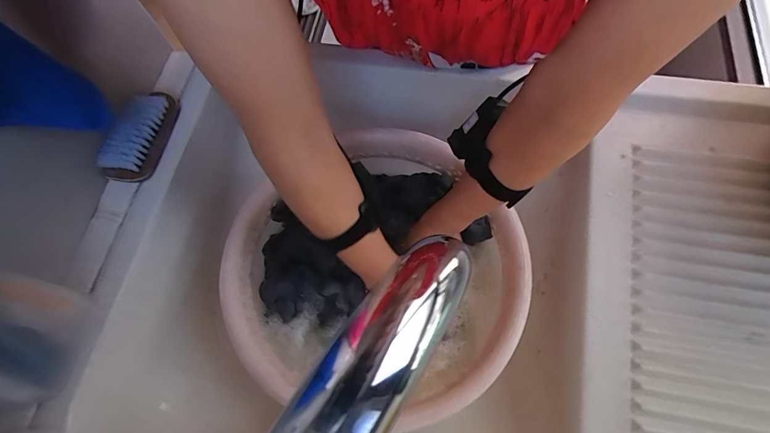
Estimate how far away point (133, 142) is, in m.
0.455
